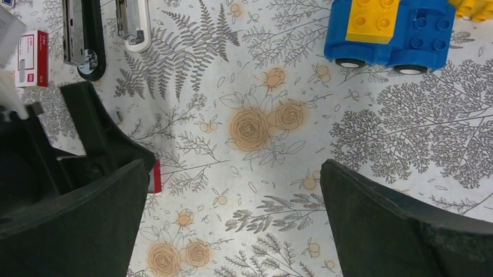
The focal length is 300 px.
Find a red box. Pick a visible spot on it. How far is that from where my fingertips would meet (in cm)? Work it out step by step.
Where the fingertips would meet: at (233, 166), depth ≈ 14.9 cm
Red box: at (31, 75), depth ≈ 36.3 cm
Forward = object depth - fingertip depth = 36.3 - 14.9 = 21.4 cm
Right of the fingertips ≈ -24.6 cm
Down from the fingertips ≈ -8.4 cm
Straight-line distance = √(forward² + right² + down²) = √(21.4² + (-24.6)² + (-8.4)²) = 33.7 cm
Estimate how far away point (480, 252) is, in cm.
5.1
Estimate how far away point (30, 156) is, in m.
0.19
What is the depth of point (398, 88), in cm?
26.5
